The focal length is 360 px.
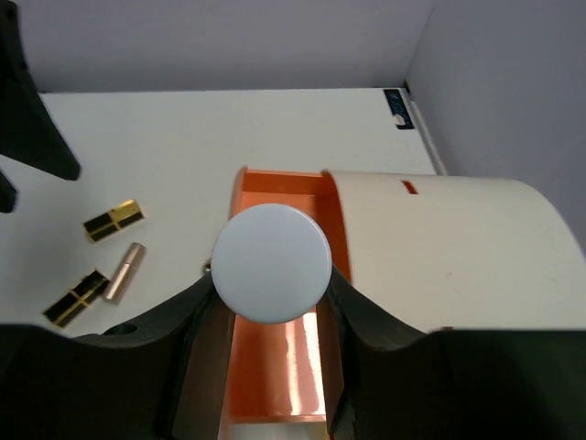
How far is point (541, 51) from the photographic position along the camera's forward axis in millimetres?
415

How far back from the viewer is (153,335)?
71 mm

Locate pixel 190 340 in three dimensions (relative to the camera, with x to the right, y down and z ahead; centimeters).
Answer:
(-2.2, 2.5, 7.7)

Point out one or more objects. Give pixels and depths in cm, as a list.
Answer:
- bottle [271,261]: 9.4 cm

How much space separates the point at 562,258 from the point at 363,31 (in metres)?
0.560

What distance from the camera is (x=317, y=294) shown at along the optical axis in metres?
0.093

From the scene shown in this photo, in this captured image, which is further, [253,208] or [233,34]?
[233,34]

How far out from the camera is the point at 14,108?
0.789ft

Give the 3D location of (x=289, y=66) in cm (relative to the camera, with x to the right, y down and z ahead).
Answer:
(-0.7, -30.7, 69.0)

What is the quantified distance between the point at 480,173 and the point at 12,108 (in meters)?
0.557

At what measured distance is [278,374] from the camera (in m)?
0.238

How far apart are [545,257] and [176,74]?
66.1cm

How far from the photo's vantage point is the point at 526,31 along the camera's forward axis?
17.08 inches

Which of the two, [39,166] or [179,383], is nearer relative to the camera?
[179,383]

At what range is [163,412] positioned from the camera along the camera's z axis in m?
0.066

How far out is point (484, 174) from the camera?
52.5 cm

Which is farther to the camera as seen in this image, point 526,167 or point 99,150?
point 99,150

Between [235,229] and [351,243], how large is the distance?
13.6cm
